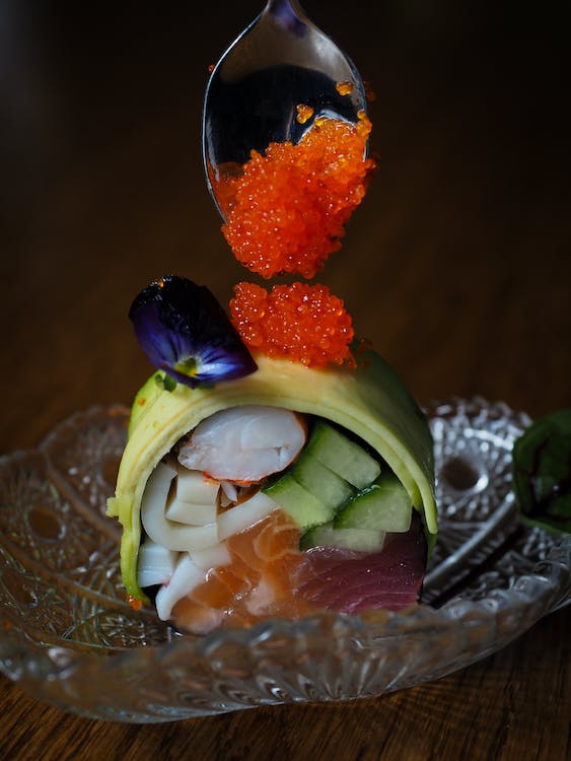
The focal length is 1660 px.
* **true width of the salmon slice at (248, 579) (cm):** 1.8
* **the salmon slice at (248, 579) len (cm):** 2.8
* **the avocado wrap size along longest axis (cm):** 5.4
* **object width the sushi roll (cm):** 6.0
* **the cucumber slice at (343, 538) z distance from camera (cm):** 30.4
